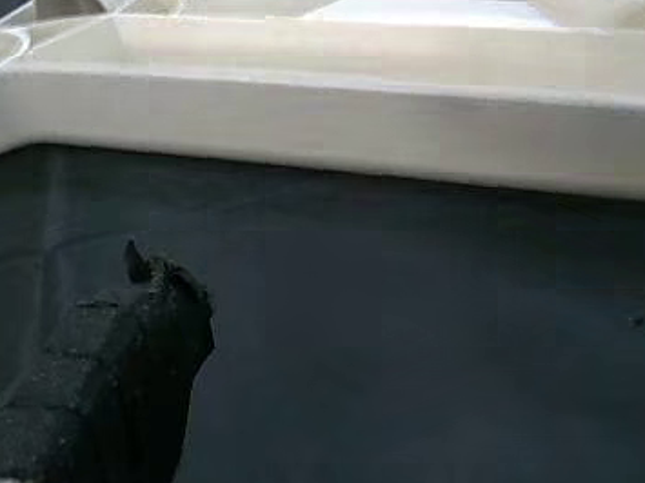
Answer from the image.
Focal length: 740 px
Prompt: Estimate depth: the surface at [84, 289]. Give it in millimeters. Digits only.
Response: 230

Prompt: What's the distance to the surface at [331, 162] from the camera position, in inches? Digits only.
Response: 9.6

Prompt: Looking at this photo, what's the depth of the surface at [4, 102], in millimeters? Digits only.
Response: 280

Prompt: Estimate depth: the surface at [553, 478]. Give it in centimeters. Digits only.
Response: 15.6

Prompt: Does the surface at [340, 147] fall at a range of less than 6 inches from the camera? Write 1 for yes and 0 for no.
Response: 0

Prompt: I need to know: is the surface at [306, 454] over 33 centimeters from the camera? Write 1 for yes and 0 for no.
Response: 0

